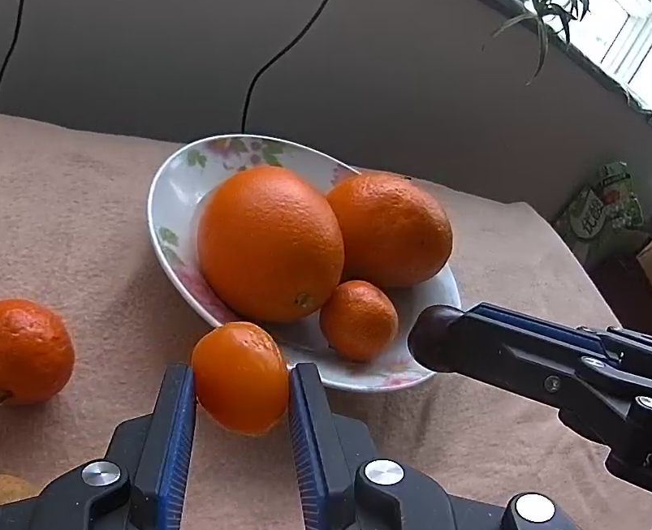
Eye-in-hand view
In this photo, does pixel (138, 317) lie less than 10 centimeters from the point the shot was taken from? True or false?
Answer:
False.
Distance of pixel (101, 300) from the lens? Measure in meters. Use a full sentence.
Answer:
The depth of pixel (101, 300) is 0.202 meters.
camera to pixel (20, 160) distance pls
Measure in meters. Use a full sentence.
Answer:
The depth of pixel (20, 160) is 0.231 meters.
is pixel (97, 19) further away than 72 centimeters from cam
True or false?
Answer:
False.
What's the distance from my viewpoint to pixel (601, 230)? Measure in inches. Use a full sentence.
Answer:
The z-distance from the camera to pixel (601, 230) is 32.0 inches.
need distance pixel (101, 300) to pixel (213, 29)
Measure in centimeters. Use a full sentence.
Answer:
Pixel (213, 29) lies at a distance from pixel (101, 300) of about 29.5 centimeters.
